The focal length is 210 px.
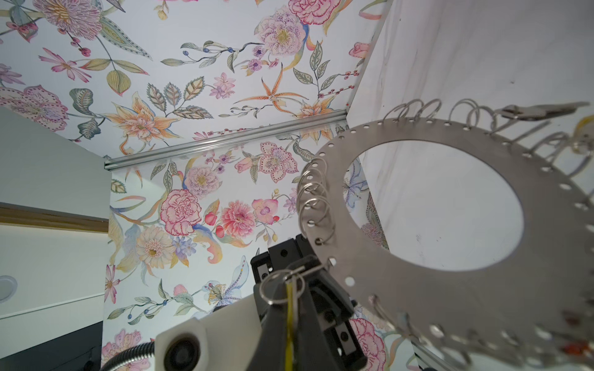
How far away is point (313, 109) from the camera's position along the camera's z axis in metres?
0.799

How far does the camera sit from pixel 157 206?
2.549ft

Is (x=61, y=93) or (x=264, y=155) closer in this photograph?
(x=61, y=93)

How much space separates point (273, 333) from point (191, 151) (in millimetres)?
871

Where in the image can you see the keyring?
(382,314)

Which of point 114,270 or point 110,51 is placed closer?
point 110,51

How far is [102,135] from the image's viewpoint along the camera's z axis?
26.88 inches

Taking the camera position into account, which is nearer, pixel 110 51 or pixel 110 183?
pixel 110 51

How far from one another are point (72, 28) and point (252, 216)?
615 millimetres

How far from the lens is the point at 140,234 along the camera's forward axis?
2.454 feet

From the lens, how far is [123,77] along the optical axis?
52.0cm

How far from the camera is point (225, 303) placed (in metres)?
0.678

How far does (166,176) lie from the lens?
811 mm

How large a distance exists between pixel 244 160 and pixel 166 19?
47.3cm

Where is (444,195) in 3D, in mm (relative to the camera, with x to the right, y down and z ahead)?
(291, 35, 390)

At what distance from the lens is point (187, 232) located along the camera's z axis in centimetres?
74.7

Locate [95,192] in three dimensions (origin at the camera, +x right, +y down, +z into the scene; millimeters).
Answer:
(-752, 63, 803)

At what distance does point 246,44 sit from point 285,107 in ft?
0.872
